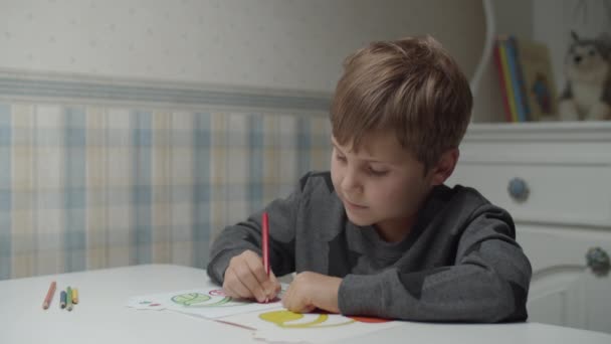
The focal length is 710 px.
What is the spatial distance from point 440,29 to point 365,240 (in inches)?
58.0

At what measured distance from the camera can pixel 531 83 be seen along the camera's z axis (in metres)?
2.31

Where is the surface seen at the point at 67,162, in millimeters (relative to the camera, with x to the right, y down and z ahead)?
(-541, -22, 1610)

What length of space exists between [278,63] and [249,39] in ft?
0.39

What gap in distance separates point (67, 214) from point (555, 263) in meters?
1.22

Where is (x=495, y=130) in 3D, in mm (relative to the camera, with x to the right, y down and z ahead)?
(528, -116, 1962)

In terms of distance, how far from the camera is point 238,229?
48.3 inches

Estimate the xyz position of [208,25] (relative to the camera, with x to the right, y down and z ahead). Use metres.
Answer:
(-0.25, -0.38, 1.84)

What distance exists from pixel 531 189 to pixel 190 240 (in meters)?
0.91

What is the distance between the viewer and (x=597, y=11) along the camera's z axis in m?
2.36

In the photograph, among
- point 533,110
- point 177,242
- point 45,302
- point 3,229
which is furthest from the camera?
point 533,110

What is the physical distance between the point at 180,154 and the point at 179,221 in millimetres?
172

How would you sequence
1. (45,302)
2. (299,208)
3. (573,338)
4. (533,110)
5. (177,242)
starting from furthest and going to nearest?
(533,110)
(177,242)
(299,208)
(45,302)
(573,338)

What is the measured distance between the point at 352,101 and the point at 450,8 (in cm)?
160

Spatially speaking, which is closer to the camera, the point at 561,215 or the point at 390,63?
the point at 390,63

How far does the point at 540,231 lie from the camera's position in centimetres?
187

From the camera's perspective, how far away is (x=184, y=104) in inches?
70.6

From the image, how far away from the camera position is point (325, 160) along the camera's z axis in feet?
6.95

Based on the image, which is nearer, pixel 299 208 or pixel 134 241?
pixel 299 208

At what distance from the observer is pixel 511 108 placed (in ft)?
7.43

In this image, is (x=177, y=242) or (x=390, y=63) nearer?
(x=390, y=63)

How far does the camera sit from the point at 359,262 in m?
1.12

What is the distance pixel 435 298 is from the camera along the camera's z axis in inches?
33.5
